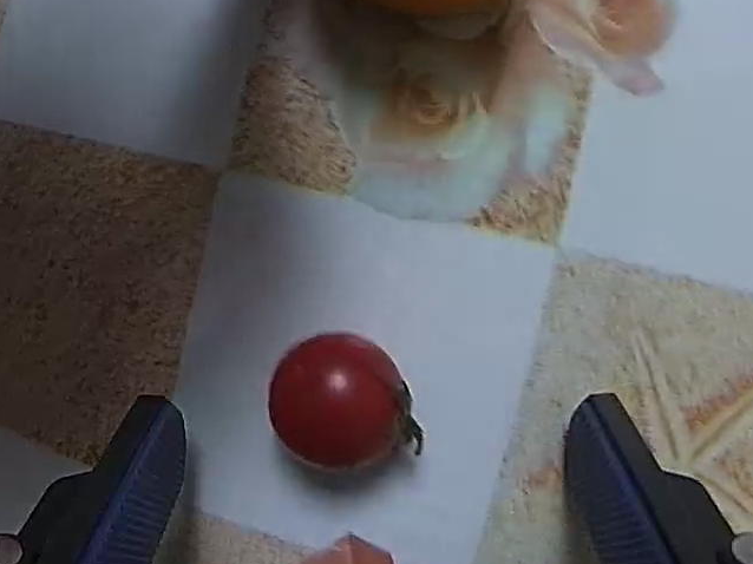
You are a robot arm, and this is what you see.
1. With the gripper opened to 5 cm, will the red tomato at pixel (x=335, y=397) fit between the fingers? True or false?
true
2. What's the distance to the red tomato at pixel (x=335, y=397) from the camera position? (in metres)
approx. 0.111 m
